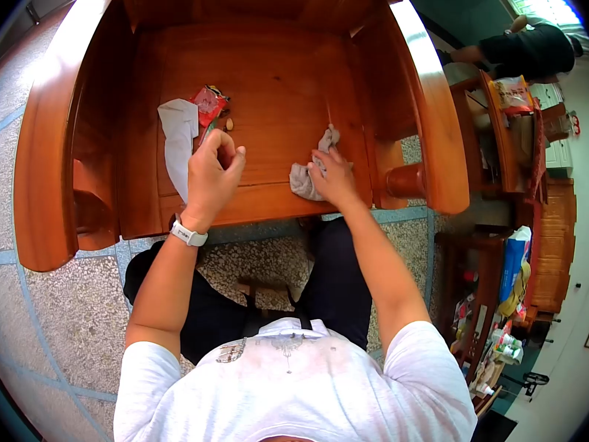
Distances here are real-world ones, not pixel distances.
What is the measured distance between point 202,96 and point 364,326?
0.626 metres

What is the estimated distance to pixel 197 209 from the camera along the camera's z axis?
27.4 cm

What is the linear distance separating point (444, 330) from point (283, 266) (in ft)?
4.505

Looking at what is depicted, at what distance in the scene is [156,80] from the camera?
1.191 feet

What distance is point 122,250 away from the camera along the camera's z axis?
2.206ft

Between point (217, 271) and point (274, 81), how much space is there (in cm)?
66.1

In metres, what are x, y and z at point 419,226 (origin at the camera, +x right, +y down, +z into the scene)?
(0.711, 0.031, 1.152)

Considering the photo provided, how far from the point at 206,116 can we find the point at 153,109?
12.6 centimetres

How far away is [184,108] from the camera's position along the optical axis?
378mm

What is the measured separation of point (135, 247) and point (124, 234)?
410 millimetres

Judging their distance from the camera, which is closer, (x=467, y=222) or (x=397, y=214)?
(x=397, y=214)

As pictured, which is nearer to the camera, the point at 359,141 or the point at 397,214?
the point at 359,141

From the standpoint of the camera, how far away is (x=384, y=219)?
104.4 centimetres

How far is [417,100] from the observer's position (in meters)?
0.346

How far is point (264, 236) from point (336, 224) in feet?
1.334

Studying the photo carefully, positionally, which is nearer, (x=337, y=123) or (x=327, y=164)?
(x=327, y=164)

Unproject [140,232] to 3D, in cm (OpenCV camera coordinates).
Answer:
(-30.7, 2.2, 37.5)

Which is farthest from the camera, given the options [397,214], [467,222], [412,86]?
[467,222]

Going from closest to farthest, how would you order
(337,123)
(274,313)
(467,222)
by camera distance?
(337,123), (274,313), (467,222)

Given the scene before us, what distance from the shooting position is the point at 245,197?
445 millimetres

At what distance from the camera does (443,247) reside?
123.1cm

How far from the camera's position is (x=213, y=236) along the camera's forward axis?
0.798 metres

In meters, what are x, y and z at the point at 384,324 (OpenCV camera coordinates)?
(0.140, 0.161, 0.309)
